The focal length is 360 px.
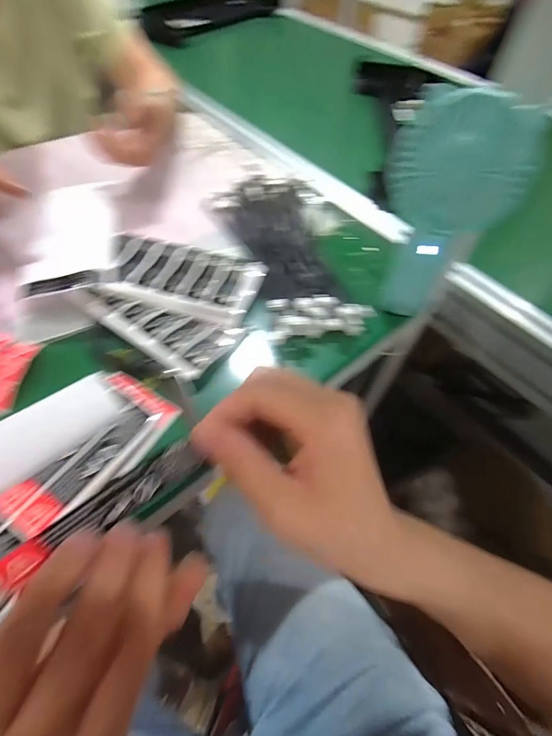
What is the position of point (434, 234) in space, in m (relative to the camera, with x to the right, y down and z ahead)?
(0.146, -0.122, 0.331)

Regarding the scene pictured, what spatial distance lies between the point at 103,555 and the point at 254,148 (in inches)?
25.61

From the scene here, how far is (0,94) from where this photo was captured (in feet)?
1.922

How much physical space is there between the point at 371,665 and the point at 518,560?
0.541 metres

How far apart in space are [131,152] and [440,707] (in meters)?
0.720

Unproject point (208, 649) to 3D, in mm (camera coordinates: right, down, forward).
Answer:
(-144, 604, 774)

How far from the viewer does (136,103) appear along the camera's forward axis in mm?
425

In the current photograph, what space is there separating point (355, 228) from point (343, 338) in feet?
0.633

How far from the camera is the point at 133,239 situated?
0.425 m

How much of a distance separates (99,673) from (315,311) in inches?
12.37

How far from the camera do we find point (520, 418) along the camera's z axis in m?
1.158

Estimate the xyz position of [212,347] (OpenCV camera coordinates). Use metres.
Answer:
(-0.063, -0.020, 0.355)

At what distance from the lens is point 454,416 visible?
980 mm

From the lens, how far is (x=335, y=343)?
381 millimetres

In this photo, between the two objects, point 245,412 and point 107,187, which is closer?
point 245,412

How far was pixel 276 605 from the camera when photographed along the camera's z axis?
0.432m

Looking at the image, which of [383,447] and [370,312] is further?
[383,447]

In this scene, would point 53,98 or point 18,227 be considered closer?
point 18,227

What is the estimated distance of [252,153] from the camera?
0.589 m

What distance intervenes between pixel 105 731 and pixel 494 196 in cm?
41.2

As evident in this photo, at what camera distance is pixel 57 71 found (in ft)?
1.977

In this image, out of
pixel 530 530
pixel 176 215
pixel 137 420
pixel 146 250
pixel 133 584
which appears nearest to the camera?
pixel 133 584

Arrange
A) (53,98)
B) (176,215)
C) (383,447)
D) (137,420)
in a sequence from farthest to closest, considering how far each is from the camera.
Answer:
(383,447) > (53,98) > (176,215) > (137,420)
